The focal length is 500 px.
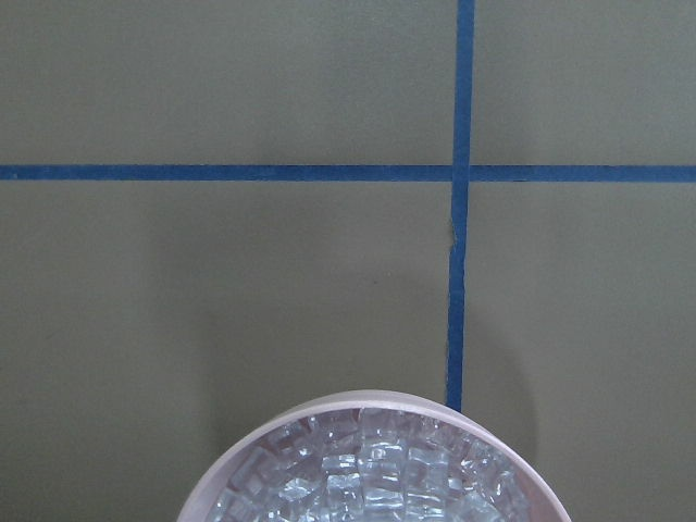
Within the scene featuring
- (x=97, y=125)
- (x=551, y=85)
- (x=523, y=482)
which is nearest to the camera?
(x=523, y=482)

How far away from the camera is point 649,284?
30.8 cm

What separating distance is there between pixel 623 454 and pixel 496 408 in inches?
3.32

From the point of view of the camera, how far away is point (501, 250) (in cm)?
31.2

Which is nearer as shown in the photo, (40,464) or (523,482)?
(523,482)

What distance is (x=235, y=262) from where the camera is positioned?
325 millimetres

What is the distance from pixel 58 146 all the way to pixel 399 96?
0.224 m

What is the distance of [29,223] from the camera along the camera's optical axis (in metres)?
0.333

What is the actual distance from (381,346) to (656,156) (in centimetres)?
20.3

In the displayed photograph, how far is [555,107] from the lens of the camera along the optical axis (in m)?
0.304

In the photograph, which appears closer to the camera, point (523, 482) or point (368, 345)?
point (523, 482)

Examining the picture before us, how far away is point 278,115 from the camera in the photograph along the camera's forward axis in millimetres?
316

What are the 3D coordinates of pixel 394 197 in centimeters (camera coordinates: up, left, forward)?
(3.9, -2.8, 31.5)

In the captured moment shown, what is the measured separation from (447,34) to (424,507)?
272 millimetres

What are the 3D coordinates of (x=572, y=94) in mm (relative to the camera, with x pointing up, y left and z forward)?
(100, -135, 303)

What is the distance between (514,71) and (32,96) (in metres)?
0.308

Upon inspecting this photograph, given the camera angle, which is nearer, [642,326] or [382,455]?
[382,455]

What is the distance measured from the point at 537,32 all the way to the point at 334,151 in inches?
5.57

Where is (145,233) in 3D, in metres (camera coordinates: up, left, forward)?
(0.017, 0.133, 0.328)

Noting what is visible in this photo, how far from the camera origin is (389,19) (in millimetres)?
307

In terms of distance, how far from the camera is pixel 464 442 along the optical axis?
0.884ft

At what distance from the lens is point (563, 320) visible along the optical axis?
0.313 m

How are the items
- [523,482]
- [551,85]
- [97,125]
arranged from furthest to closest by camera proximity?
[97,125]
[551,85]
[523,482]
